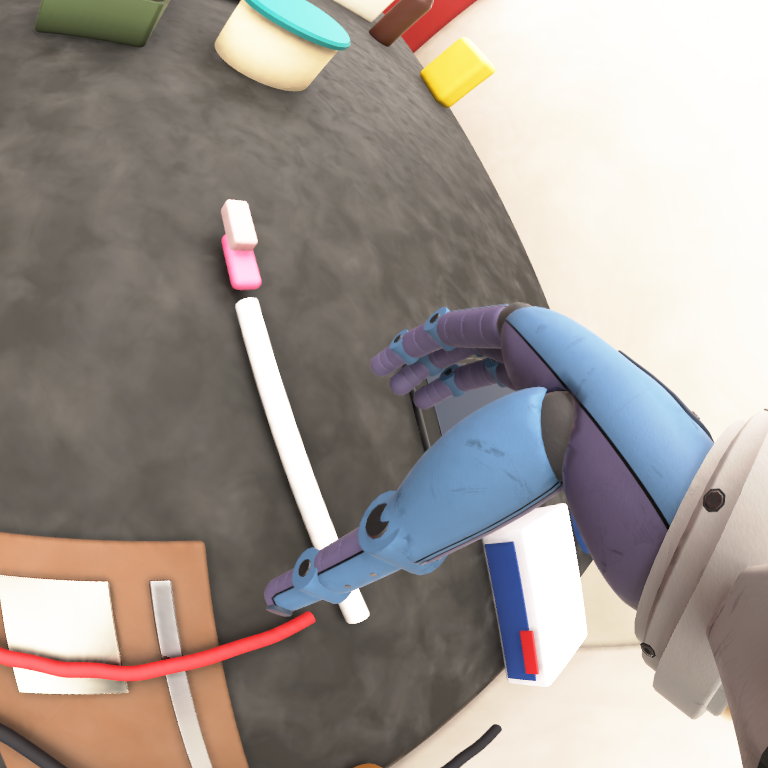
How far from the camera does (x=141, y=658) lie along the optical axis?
0.128 metres

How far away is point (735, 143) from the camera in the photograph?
0.762 m

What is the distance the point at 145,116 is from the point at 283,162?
14.5 centimetres

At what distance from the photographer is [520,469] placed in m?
0.081

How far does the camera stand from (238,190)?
27.8 cm

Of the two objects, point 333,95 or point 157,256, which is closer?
point 157,256

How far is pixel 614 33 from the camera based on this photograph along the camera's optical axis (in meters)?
0.982

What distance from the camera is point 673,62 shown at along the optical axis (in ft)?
2.758

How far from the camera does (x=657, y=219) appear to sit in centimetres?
105.1

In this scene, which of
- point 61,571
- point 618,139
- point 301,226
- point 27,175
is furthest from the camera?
point 618,139

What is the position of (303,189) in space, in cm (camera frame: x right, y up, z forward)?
(-7.8, 18.8, 33.3)

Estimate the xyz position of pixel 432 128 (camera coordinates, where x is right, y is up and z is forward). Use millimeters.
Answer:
(100, 526, 666)

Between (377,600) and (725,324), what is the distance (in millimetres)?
1363

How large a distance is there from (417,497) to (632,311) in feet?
4.622

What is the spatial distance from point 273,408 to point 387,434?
0.345 feet

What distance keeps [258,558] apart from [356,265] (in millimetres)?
262

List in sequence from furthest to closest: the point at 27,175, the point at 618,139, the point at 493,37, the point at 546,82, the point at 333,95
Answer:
the point at 493,37, the point at 546,82, the point at 618,139, the point at 333,95, the point at 27,175

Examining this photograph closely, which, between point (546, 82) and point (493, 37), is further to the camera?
point (493, 37)

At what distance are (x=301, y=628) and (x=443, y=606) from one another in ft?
0.457

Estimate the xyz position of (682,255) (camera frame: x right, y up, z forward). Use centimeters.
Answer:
(103.8, 44.7, 100.0)

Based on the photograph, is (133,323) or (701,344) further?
(701,344)

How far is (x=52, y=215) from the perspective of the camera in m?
0.164

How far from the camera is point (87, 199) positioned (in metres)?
0.184
